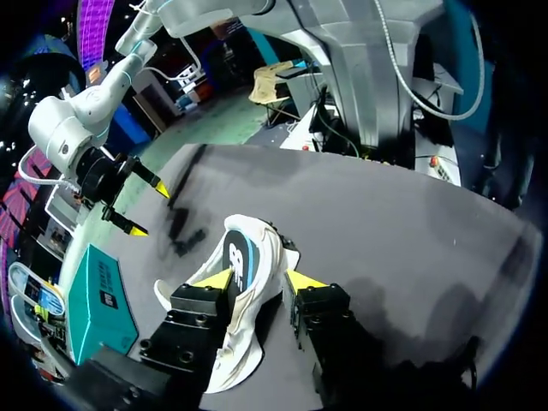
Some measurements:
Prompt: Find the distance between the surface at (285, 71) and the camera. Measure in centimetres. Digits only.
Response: 99.5

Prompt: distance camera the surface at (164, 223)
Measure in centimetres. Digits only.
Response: 49.0

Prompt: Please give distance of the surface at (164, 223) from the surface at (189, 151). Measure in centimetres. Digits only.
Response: 39.3

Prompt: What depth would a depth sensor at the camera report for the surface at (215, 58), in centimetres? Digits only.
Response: 363.2

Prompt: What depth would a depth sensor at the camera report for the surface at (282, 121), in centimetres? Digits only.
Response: 211.9

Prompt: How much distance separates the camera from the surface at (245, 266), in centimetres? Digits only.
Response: 20.7

